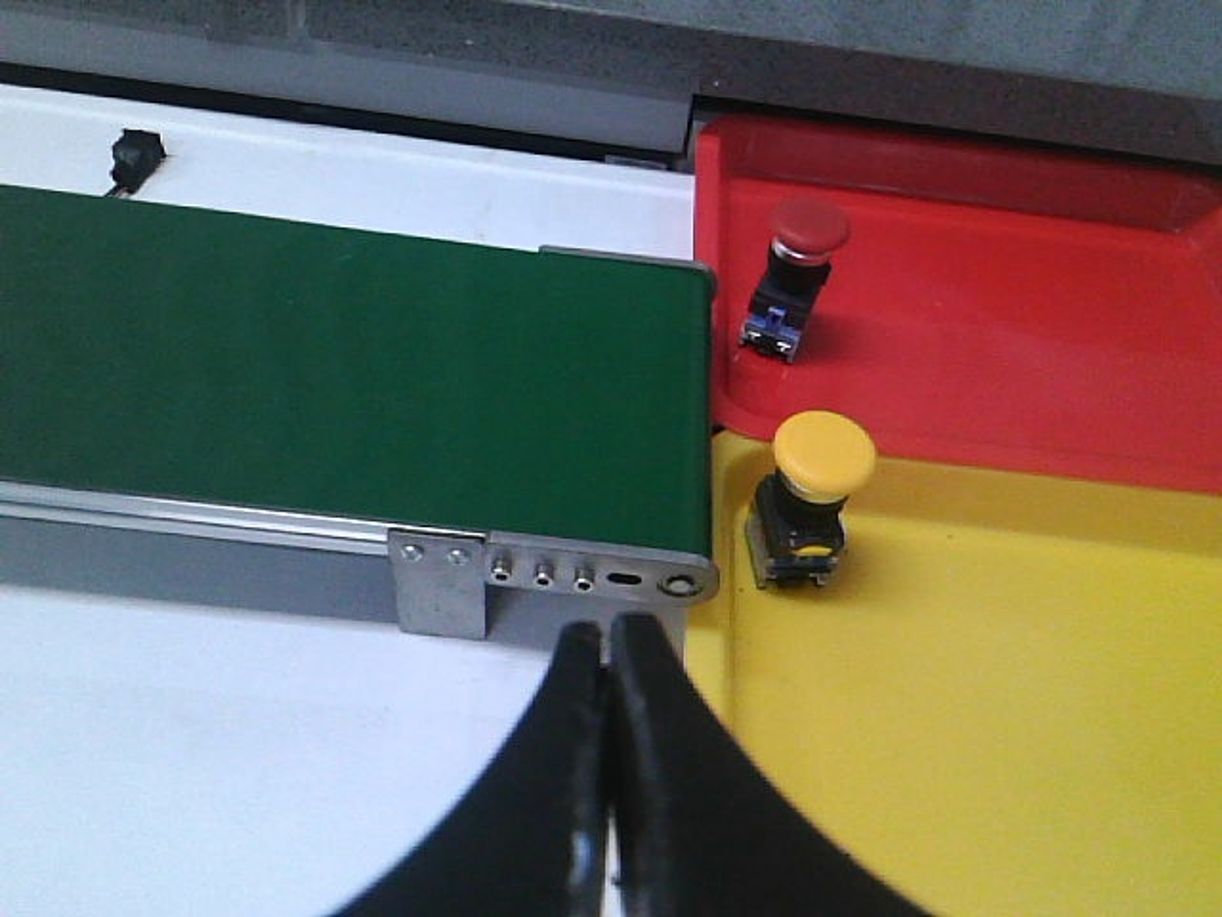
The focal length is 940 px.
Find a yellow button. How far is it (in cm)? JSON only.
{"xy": [825, 453], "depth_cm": 34.5}
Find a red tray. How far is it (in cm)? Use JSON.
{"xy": [1020, 306], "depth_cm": 52.4}
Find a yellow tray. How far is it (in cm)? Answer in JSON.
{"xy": [990, 707], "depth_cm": 36.7}
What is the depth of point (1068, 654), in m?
0.385
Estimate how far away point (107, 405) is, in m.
0.337
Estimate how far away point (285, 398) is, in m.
0.347
